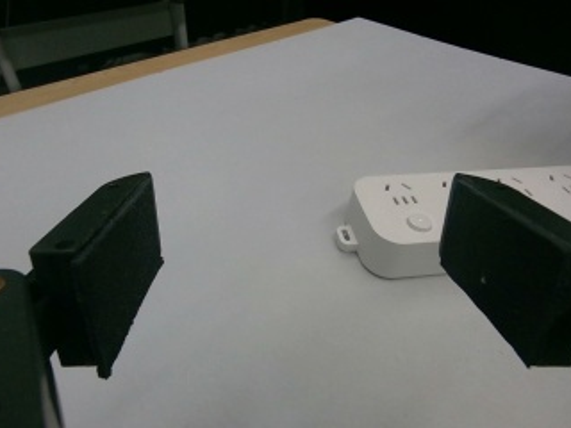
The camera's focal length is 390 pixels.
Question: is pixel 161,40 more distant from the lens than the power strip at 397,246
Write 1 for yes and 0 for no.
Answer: 1

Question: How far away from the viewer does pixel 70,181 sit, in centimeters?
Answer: 31 centimeters

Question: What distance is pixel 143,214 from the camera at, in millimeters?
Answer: 93 millimeters

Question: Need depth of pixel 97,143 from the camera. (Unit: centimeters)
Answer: 36 centimeters

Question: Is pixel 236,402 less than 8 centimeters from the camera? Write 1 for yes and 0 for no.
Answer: 0

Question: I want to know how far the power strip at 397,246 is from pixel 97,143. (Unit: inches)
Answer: 11 inches

